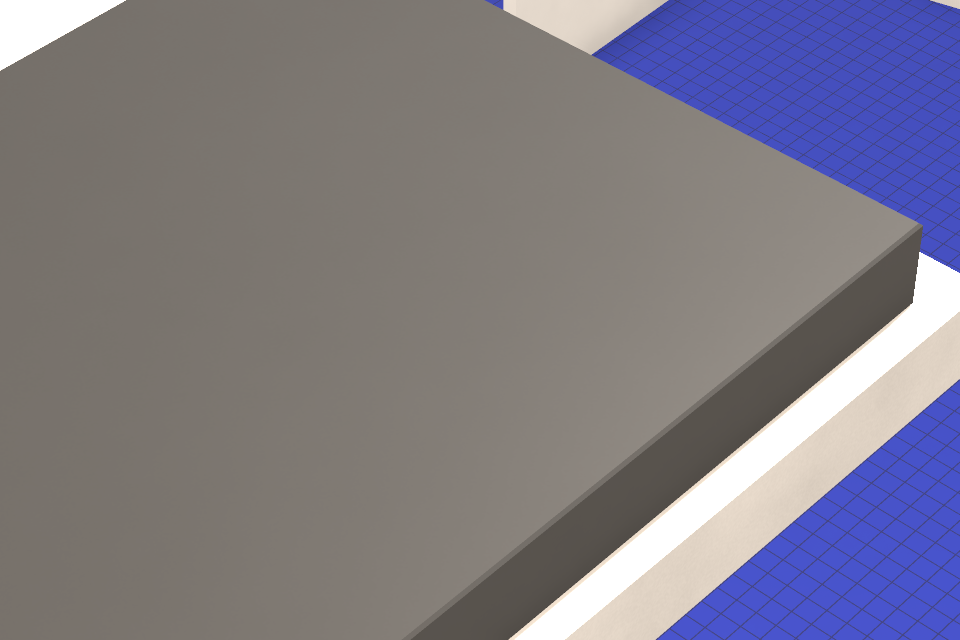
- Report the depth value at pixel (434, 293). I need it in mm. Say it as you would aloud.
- five hundred eighty-four millimetres
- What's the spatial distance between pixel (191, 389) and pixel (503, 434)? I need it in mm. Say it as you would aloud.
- seventy millimetres
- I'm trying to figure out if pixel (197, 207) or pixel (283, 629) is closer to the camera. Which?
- pixel (283, 629)
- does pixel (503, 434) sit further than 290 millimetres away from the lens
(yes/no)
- yes
